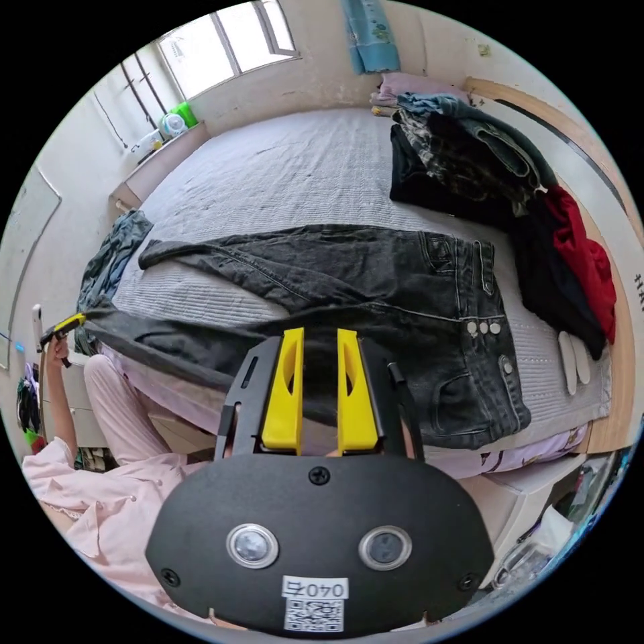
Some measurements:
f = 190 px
black long pants (x, y) - (375, 282)
